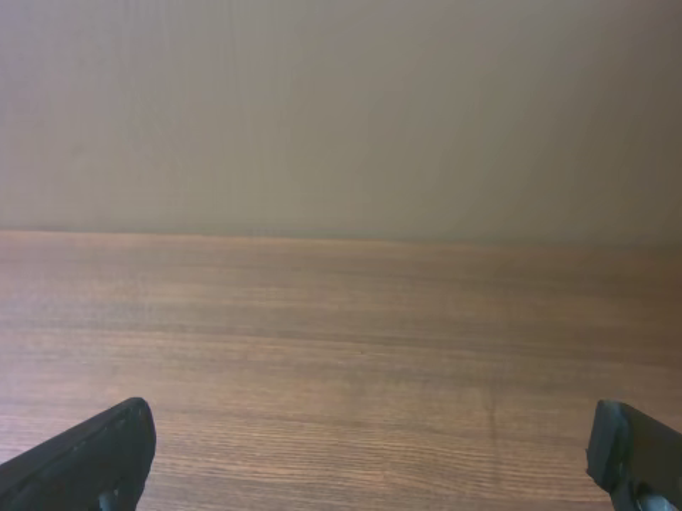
farthest of point (x=414, y=122) and point (x=567, y=490): point (x=414, y=122)
point (x=496, y=287) distance from point (x=567, y=490): 0.260 m
point (x=543, y=379) depth from viewpoint: 0.369 m
camera-to-point (x=601, y=426) distance: 0.088 m
